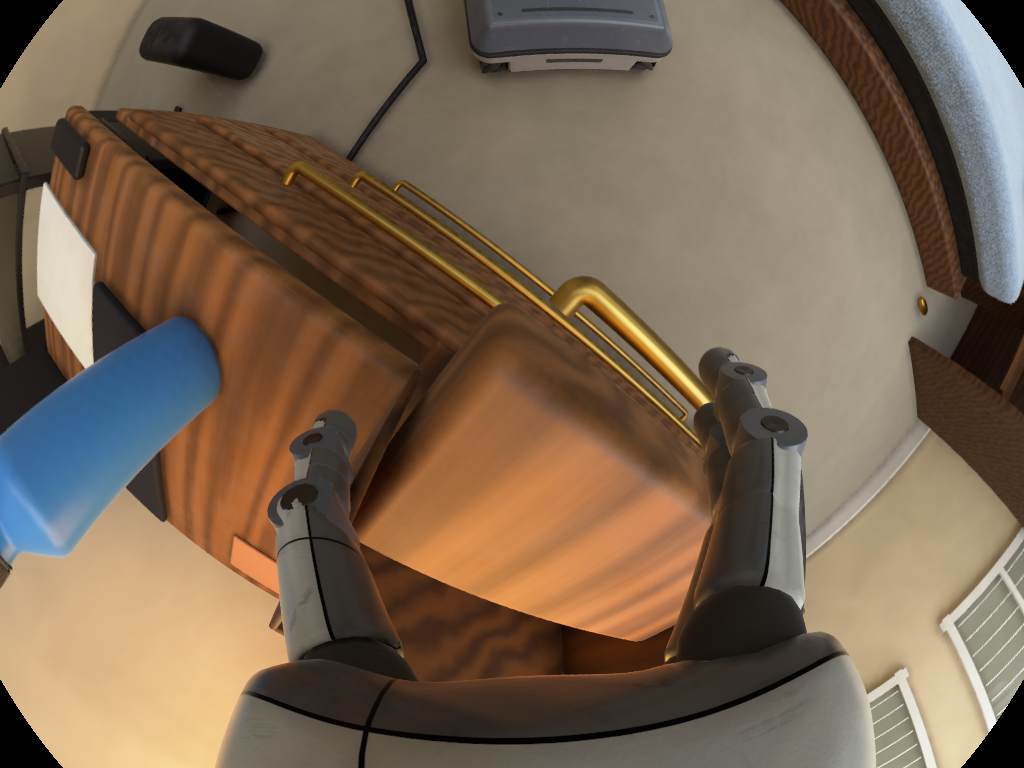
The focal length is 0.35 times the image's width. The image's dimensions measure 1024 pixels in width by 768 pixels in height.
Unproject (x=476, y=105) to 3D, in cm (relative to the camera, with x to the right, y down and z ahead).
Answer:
(-9.6, -75.6, 75.8)

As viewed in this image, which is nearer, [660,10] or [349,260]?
[349,260]

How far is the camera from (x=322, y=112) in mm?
737

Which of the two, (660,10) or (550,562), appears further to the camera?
(660,10)

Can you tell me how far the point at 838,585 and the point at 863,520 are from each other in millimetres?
450

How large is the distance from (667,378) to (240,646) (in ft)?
3.071

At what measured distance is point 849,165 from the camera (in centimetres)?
70.9

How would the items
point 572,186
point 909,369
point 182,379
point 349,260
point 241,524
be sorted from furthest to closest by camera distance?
1. point 909,369
2. point 572,186
3. point 241,524
4. point 349,260
5. point 182,379

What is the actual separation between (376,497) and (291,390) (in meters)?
0.190

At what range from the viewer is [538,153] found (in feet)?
2.706

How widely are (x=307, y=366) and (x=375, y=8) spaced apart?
116.8cm

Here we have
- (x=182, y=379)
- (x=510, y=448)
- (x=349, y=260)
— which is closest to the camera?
(x=510, y=448)

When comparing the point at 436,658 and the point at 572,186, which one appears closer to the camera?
the point at 436,658

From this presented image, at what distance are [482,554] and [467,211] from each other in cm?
93.6

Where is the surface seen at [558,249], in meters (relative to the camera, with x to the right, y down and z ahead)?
(0.131, -0.380, 0.952)

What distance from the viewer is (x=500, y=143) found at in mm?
813

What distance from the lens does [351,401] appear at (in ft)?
0.927

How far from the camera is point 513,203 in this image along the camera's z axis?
0.893m

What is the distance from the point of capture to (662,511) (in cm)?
15.1

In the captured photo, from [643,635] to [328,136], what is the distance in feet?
4.156

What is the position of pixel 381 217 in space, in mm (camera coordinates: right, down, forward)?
(-139, -177, 333)

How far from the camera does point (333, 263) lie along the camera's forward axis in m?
0.316

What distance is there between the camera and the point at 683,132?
0.765m
